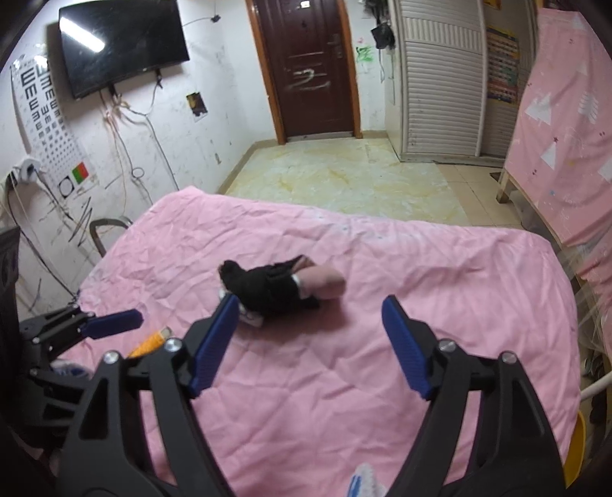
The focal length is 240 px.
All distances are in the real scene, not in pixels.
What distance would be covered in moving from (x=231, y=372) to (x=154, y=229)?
241 mm

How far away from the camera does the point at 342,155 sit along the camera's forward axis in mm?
2011

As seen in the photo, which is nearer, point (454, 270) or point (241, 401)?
point (241, 401)

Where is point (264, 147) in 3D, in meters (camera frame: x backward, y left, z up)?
(-2.448, 0.511, 1.042)

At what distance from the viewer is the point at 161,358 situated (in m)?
0.063

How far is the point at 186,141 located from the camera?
1324mm

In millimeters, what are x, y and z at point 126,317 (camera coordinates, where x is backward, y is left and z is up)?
(-144, 152, -63)

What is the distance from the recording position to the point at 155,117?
100.5 centimetres

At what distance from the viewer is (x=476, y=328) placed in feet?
0.420

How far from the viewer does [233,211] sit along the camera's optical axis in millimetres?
267

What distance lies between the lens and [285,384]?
13.3 cm

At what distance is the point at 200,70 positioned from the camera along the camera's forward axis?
1.327 metres

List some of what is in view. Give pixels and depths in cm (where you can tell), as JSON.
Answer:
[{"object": "yellow bin", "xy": [574, 455]}, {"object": "spool", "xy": [149, 342], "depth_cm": 14.8}]

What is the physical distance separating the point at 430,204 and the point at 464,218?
25.1cm

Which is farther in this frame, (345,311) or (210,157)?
(210,157)

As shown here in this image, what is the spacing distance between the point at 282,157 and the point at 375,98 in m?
1.109

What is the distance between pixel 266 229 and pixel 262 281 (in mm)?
92

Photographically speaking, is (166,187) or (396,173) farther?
(396,173)
